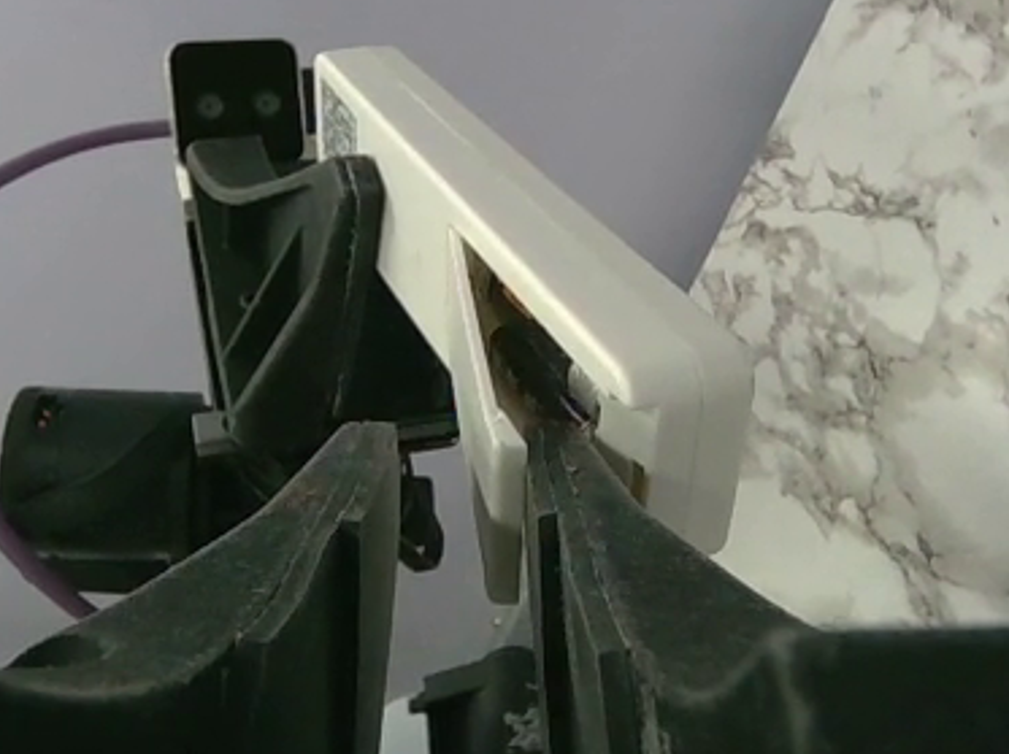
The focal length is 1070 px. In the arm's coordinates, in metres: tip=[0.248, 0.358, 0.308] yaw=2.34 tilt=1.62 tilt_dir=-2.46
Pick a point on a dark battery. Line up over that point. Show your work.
Dark battery: at (536, 374)
Where the gripper would land: (509, 463)
Error right in the image ≈ 0.008 m
Error up in the image ≈ 0.011 m
Image right, in the arm's axes = (cos(yaw), sin(yaw)) = (cos(2.34), sin(2.34)) = (-0.696, 0.718)
Image up, in the arm's axes = (-sin(yaw), cos(yaw)) = (-0.718, -0.696)
Move = error right × image right + error up × image up = 0.008 × (-0.696, 0.718) + 0.011 × (-0.718, -0.696) = (-0.013, -0.002) m
Goal = tip + move = (0.248, 0.358) + (-0.013, -0.002) = (0.235, 0.356) m
Distance to move = √((-0.013)² + (-0.002)²) = 0.013 m
Lined up before moving (within 0.02 m)? 0.013 < 0.02, so yes
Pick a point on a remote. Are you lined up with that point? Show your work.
Remote: at (572, 279)
Where the gripper would land: (509, 463)
Error right in the image ≈ 0.024 m
Error up in the image ≈ 0.015 m
Image right, in the arm's axes = (cos(yaw), sin(yaw)) = (cos(2.34), sin(2.34)) = (-0.696, 0.718)
Image up, in the arm's axes = (-sin(yaw), cos(yaw)) = (-0.718, -0.696)
Move = error right × image right + error up × image up = 0.024 × (-0.696, 0.718) + 0.015 × (-0.718, -0.696) = (-0.027, 0.007) m
Goal = tip + move = (0.248, 0.358) + (-0.027, 0.007) = (0.221, 0.365) m
Distance to move = √((-0.027)² + 0.007²) = 0.028 m
Lined up (within 0.02 m)? 0.028 ≥ 0.02, so no
